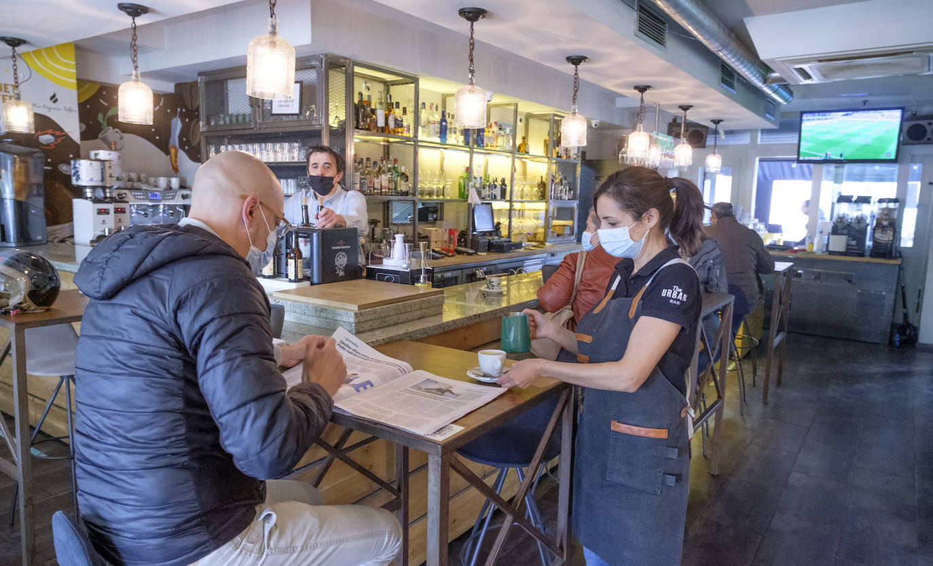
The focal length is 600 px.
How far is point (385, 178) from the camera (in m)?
5.48
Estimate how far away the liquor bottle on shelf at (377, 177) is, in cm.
540.6
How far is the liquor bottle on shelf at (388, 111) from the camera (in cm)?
538.7
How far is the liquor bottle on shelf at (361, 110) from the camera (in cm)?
505.5
